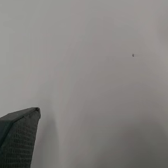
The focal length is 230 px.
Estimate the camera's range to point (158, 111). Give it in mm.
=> Somewhere near 121 millimeters.
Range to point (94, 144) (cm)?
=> 11.2 centimeters or so.
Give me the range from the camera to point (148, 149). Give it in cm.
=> Somewhere near 10.9 centimeters.
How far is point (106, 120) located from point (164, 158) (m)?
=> It comes to 0.034 meters.
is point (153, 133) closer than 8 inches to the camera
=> Yes
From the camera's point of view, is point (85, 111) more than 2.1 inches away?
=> Yes
